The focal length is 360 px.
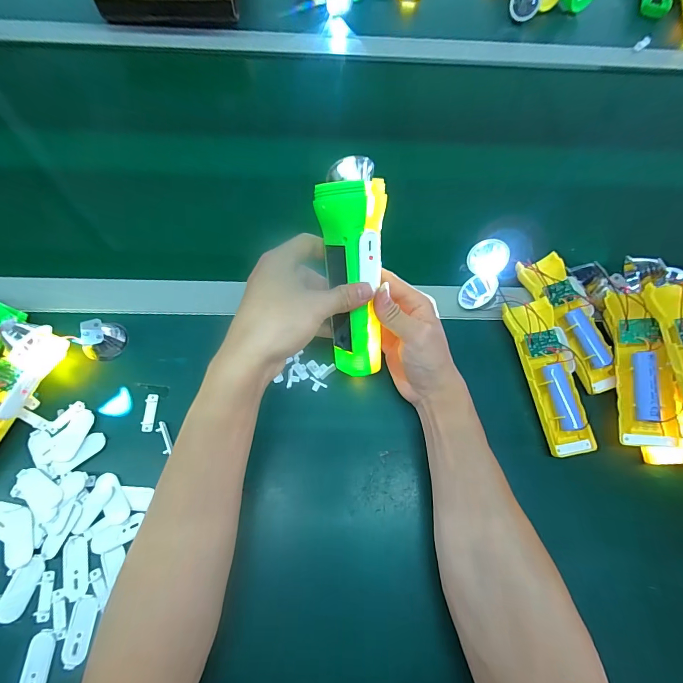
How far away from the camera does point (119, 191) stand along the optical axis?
0.96m

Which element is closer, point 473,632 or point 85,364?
point 473,632

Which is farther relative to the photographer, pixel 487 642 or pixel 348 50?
pixel 348 50

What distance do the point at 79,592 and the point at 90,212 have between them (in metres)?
1.01

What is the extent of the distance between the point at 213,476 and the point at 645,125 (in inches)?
39.91

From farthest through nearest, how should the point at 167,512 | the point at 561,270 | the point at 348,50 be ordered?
the point at 348,50 → the point at 561,270 → the point at 167,512

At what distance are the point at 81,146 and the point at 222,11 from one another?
1.772 ft

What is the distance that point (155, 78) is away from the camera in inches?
26.86

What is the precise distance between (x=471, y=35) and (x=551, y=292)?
0.56 metres

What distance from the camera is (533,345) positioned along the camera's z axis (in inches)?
14.58

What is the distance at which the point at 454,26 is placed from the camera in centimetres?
68.2

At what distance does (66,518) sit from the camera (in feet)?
0.96

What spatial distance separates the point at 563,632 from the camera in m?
0.24

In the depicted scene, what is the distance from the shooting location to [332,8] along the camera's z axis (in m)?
0.63

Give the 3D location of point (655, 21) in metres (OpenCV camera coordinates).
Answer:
(0.547, -0.555, 0.683)

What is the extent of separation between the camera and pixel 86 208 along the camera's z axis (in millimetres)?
972

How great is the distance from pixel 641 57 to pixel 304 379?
78.8 centimetres

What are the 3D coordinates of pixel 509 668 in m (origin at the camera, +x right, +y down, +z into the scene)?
(0.116, 0.228, 0.235)

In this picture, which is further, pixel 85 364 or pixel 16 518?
pixel 85 364

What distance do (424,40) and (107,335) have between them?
71.9cm

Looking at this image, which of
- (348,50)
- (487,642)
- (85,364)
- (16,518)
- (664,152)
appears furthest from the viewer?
(664,152)

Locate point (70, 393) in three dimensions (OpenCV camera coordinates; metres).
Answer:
(-0.277, 0.054, 0.349)

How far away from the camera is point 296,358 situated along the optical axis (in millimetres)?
368
